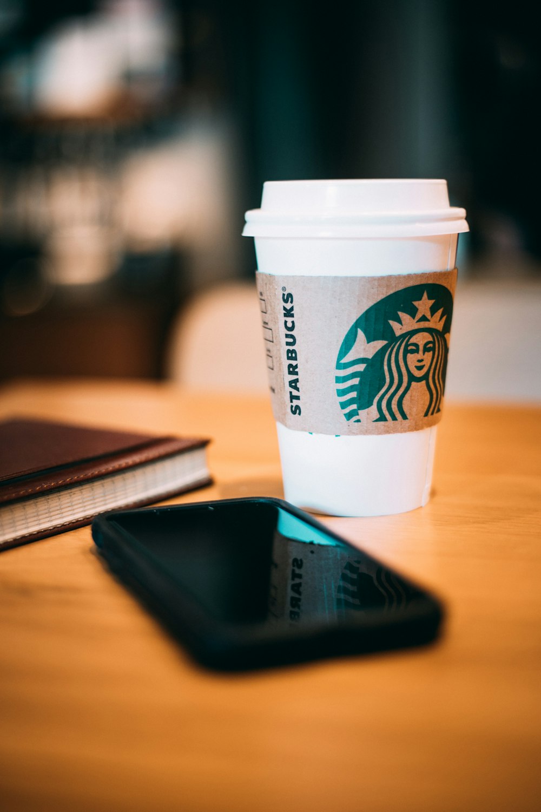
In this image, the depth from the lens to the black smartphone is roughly 41.3 cm.
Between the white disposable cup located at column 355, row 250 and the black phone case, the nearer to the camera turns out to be the black phone case.
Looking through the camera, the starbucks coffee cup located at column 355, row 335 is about 47.5 cm away.
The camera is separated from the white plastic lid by 46.4 cm.
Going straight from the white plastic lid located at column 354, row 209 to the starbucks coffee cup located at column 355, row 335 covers 5.2 cm.
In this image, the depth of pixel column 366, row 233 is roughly 46.3 cm.
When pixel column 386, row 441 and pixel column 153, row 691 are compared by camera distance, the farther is pixel column 386, row 441.
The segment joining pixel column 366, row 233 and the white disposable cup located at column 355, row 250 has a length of 0.9 cm.
